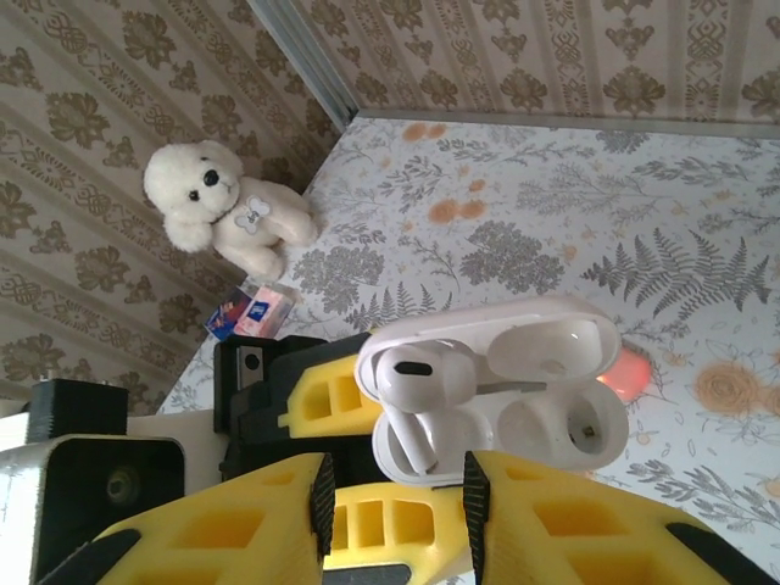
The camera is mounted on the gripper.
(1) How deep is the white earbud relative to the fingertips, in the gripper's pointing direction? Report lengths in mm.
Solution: 19 millimeters
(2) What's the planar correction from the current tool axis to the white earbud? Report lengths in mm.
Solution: right: 6 millimeters, up: 10 millimeters
